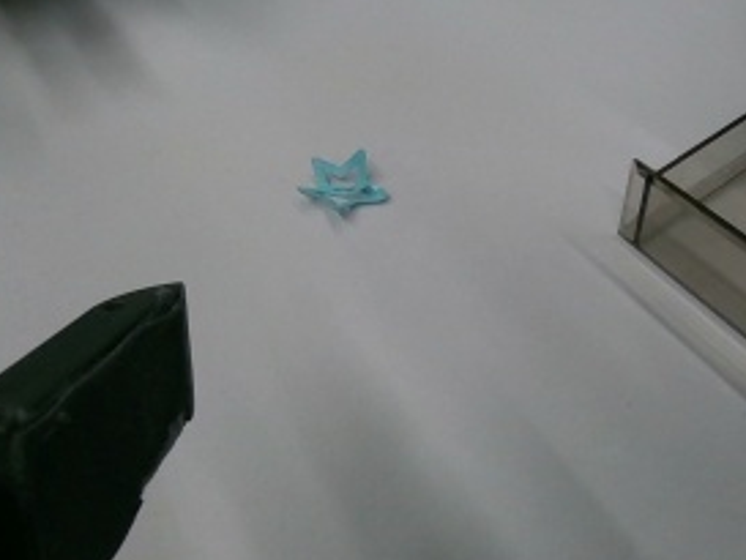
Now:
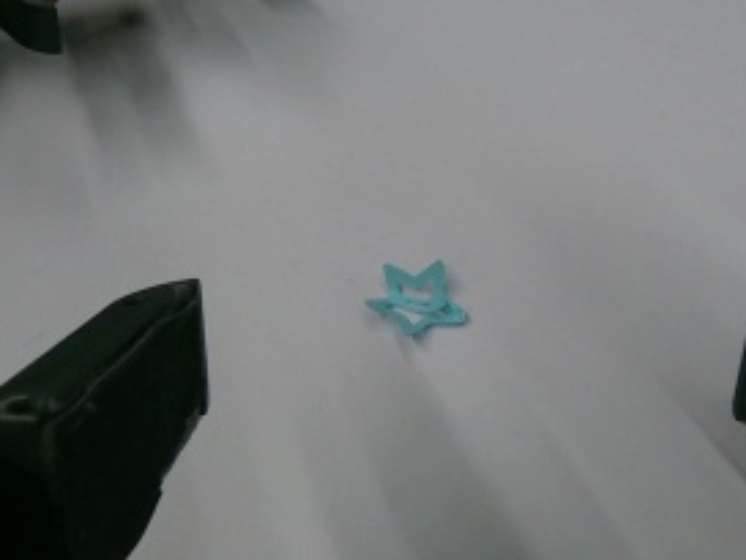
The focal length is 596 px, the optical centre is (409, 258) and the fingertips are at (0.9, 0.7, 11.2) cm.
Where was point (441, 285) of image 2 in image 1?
[364, 171]
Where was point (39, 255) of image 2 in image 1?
out of view
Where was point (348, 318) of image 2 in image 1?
[282, 207]
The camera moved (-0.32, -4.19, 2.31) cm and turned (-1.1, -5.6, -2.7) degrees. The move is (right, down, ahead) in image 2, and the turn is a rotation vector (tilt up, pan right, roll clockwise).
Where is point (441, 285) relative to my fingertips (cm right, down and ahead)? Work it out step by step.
In image 1: (364, 171)
Lens distortion: small
Corrected for the turn = (364, 171) rotated by (1.1, 5.6, 2.7) degrees = (427, 159)
Shift in y = 159 - 285 = -126 px
Pixels from centre = 159 - 258 = -99 px
Depth = (focal length · move down - pixels from centre · move ahead) / shift = (596 · (-4.19) - (-99) · 2.31) / (-126) = (-2497.24 - (-228.69)) / (-126) = -2268.55 / (-126) = 18.0 cm
Right of the camera = (x - centre x) · depth / focal length = (441 - 409) · 18.0 / 596 = 1.0 cm
Down from the camera = (y - centre y) · depth / focal length = (285 - 258) · 18.0 / 596 = 0.8 cm
From the fingertips = (right, down, depth) - fingertips = (1.0, 0.8, 18.0) - (0.9, 0.7, 11.2) = (0.1, 0.1, 6.8) cm
Would the fingertips close on that exact spot? no
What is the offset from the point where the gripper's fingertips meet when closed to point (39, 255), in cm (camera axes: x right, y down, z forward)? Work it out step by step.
In image 1: out of view, so can't triangulate
Estimated depth ≈ 22.4 cm
Right of the camera = (x - centre x) · depth / focal length = (39 - 409) · 22.4 / 596 = -13.9 cm
Down from the camera = (y - centre y) · depth / focal length = (255 - 258) · 22.4 / 596 = -0.1 cm
From the fingertips = (right, down, depth) - fingertips = (-13.9, -0.1, 22.4) - (0.9, 0.7, 11.2) = (-14.8, -0.8, 11.2) cm
Would the fingertips close on that exact spot? no
